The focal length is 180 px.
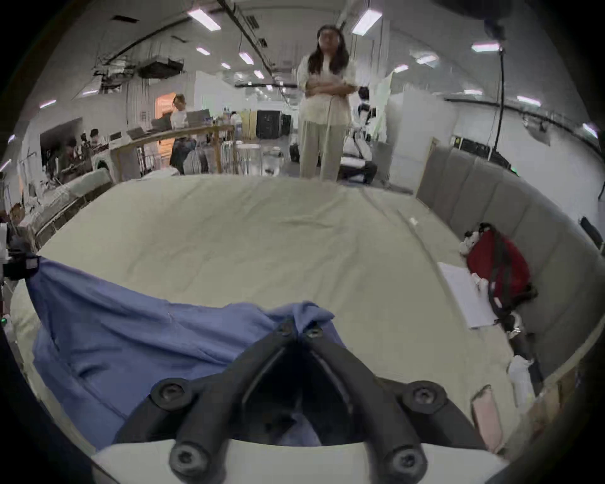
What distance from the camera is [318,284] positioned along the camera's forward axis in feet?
1.11

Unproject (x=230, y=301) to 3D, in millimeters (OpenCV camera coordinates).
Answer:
(-124, 102, 284)

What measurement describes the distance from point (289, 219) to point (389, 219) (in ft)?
1.20

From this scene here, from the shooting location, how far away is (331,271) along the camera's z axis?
1.220 ft

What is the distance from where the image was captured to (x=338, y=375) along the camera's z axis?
2.27 inches

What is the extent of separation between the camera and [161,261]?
0.33m

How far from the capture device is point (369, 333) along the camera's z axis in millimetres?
260

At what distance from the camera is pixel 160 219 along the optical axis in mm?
460

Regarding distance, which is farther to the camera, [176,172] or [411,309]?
[176,172]

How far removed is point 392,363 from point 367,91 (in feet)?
10.04

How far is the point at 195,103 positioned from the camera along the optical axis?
422.1 cm

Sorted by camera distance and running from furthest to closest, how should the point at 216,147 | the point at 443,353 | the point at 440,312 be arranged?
1. the point at 216,147
2. the point at 440,312
3. the point at 443,353

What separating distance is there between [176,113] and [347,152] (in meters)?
2.78

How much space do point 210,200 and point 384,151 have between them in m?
3.15

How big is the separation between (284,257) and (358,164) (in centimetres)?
253.2

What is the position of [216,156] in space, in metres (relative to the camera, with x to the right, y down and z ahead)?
(-0.834, -0.830, 1.489)

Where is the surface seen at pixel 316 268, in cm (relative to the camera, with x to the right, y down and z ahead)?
(3.0, 5.6, 37.4)

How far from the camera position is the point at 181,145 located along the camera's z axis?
1916mm

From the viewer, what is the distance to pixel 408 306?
306mm

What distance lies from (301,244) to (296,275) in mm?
104

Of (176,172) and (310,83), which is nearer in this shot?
(310,83)

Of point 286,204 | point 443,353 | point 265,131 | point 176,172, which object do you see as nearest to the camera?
point 443,353

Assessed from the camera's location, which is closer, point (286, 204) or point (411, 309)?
point (411, 309)
